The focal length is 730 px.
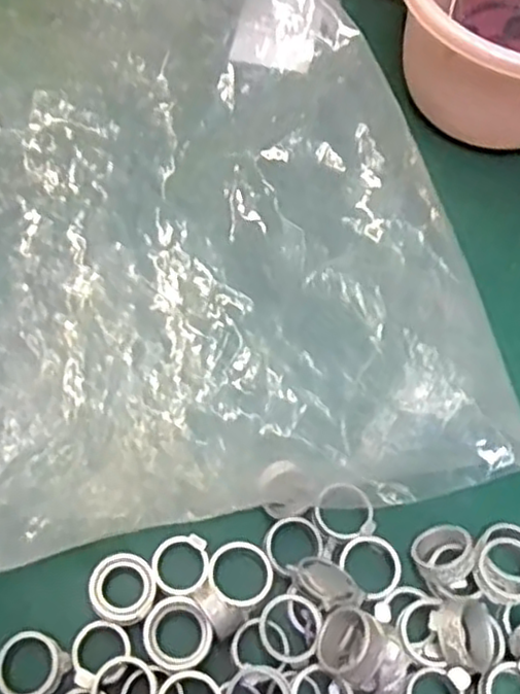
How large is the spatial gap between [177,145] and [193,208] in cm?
4.4

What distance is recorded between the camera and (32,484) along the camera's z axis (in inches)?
12.56

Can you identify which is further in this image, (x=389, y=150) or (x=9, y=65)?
(x=9, y=65)

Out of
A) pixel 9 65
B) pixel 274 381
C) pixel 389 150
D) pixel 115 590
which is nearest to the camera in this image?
pixel 115 590

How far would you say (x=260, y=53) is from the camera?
42.8 centimetres

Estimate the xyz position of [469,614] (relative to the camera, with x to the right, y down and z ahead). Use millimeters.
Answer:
(86, 110, 309)

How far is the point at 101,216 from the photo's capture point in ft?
1.30

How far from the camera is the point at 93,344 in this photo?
1.187 ft

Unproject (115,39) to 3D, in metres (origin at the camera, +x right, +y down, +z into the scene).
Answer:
(-0.091, -0.193, 0.449)

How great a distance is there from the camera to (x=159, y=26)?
1.475ft

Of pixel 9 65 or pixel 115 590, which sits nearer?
pixel 115 590

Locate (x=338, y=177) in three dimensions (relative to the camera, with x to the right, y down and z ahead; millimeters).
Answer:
(41, -90, 391)

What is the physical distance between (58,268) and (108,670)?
0.20m

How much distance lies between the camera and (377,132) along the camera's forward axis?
1.299 ft

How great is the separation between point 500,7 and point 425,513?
294mm

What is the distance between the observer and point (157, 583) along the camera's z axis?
0.30 metres

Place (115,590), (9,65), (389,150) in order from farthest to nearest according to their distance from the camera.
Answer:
(9,65)
(389,150)
(115,590)

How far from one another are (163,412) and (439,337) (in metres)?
0.13

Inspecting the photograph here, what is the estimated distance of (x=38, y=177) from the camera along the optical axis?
40.1cm

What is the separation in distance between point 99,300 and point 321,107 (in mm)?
165

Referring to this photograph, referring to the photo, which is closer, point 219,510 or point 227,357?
point 219,510

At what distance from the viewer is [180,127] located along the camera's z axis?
42.2cm

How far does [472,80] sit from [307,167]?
0.10 meters
